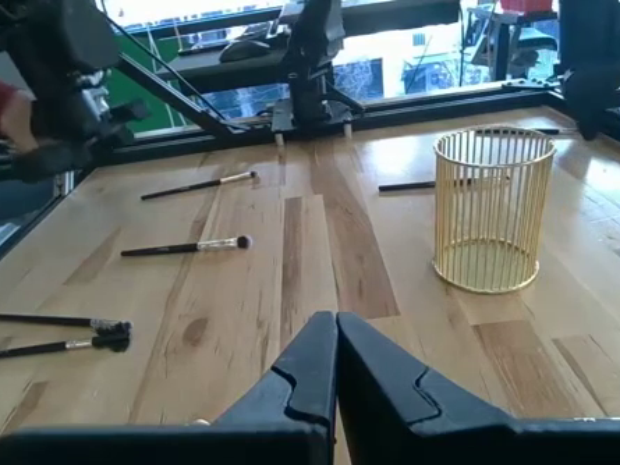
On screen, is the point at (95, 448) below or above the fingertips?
In the image, the point at (95, 448) is below the fingertips.
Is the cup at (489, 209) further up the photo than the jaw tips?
Yes.
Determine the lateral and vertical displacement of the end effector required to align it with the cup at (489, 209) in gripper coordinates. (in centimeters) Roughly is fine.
Move 12 cm right and 2 cm down.
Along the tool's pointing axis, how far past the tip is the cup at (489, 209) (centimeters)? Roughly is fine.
20 cm along the approach axis.
